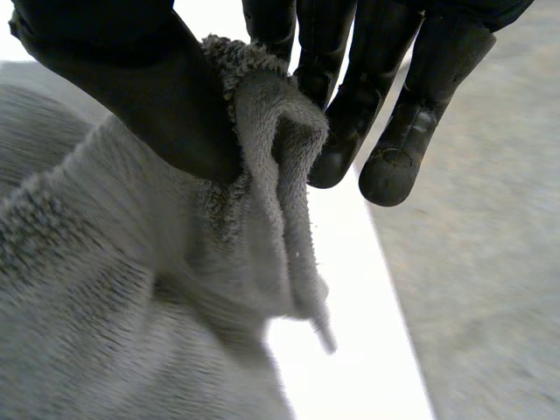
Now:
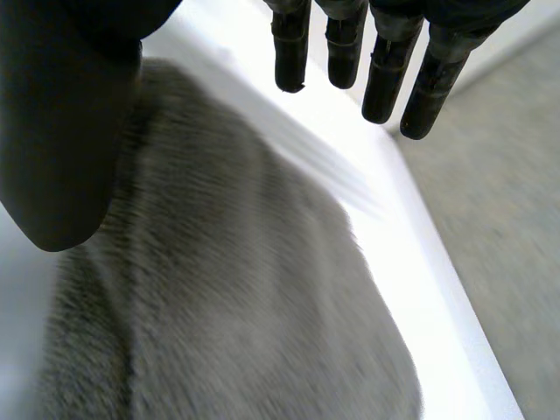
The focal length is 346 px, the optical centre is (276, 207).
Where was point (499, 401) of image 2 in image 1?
[399, 362]
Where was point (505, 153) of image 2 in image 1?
[435, 136]
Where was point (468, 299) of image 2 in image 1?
[387, 271]
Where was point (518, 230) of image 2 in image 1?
[437, 209]
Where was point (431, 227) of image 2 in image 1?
[362, 202]
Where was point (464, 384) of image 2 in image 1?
[367, 345]
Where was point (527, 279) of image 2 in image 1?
[439, 254]
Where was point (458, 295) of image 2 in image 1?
[378, 266]
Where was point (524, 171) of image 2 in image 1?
[449, 155]
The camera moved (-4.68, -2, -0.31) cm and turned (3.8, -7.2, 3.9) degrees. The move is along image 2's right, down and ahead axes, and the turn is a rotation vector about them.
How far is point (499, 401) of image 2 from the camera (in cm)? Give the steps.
Same point in image 1: (399, 362)
Lens distortion: small
Without the rotation = (399, 362) rotated by (-3.8, 7.2, -3.9) degrees = (468, 389)
Shift in x = 468 − 499 = -31 px
Pixels from centre = 468 − 276 = 192 px
Depth = (focal length × move right − pixels from centre × move ahead) ÷ shift = (346 × (-4.68) − 192 × (-0.31)) ÷ (-31) = (-1619.28 − (-59.52)) ÷ (-31) = -1559.76 ÷ (-31) = 50.3 cm
